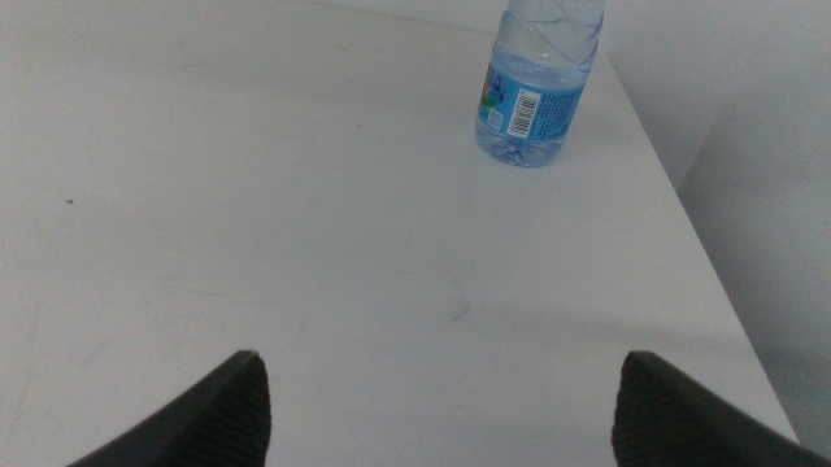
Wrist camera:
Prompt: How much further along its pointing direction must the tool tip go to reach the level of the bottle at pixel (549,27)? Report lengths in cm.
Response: ~29.6 cm

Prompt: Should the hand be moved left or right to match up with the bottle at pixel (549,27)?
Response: right

